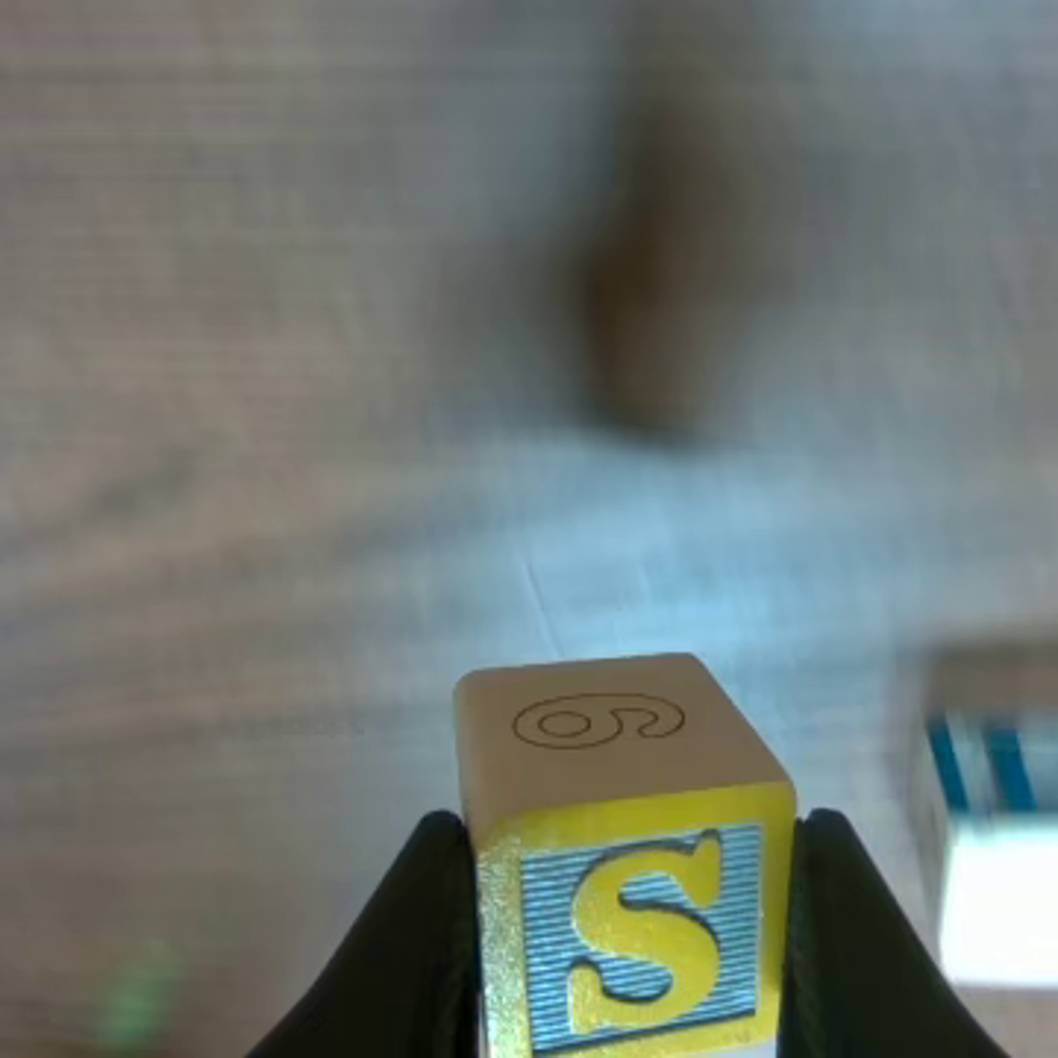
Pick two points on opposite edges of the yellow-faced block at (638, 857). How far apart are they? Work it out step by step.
True size ≈ 2.8 cm
Edge pixels: (481, 871), (788, 844)
Apparent size = √((788 - 481)² + (871 - 844)²) = 308 px
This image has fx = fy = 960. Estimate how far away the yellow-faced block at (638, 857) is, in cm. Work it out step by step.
Depth = focal length · true size / apparent size = 960 · 2.8 / 308 = 8.7 cm
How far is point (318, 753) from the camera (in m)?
0.19
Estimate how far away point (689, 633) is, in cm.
16.6
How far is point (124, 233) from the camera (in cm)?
14.1
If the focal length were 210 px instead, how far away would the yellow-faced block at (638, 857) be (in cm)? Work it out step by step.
Depth = focal length · true size / apparent size = 210 · 2.8 / 308 = 1.9 cm
